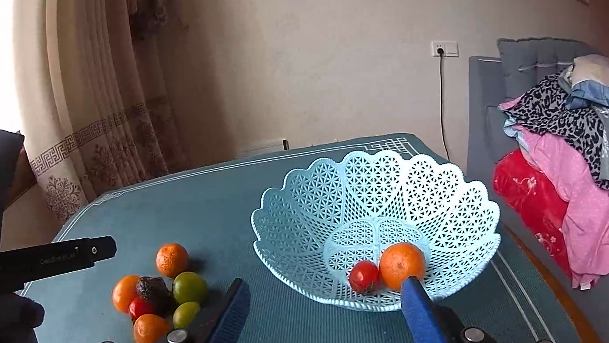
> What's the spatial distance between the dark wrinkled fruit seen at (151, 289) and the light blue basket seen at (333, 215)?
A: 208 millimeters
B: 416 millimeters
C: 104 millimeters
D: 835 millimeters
A
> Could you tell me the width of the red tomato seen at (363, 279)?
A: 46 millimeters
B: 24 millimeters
B
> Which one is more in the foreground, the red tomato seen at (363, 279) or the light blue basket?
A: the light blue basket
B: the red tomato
B
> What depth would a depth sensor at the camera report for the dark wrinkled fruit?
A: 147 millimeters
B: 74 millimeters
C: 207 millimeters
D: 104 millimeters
C
